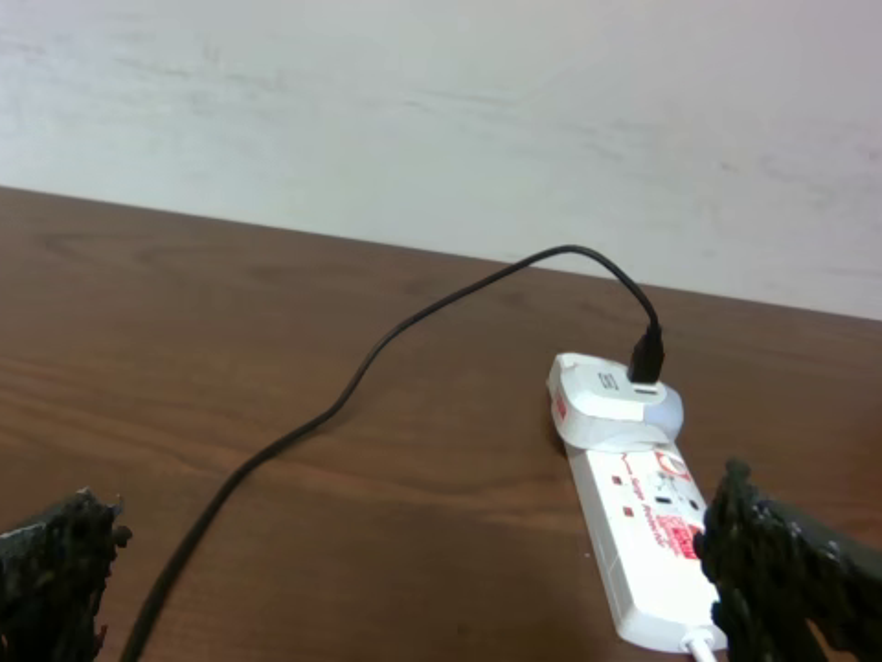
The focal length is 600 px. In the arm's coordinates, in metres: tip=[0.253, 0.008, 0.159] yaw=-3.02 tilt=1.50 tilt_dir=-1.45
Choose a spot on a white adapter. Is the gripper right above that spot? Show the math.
White adapter: pixel (616, 416)
Spot straight below the gripper: below the image
Gap right in the image ≈ 0.136 m
Gap up in the image ≈ 0.203 m
Image right, in the arm's axes = (cos(yaw), sin(yaw)) = (cos(-3.02), sin(-3.02)) = (-0.993, -0.121)
Image up, in the arm's axes = (-sin(yaw), cos(yaw)) = (0.121, -0.993)
Move = gap right × image right + gap up × image up = 0.136 × (-0.993, -0.121) + 0.203 × (0.121, -0.993) = (-0.110, -0.218) m
New position = tip + move = (0.253, 0.008) + (-0.110, -0.218) = (0.143, -0.210) m
Length of the move = √((-0.110)² + (-0.218)²) = 0.244 m
Lined up (within 0.02 m)? 0.244 ≥ 0.02, so no
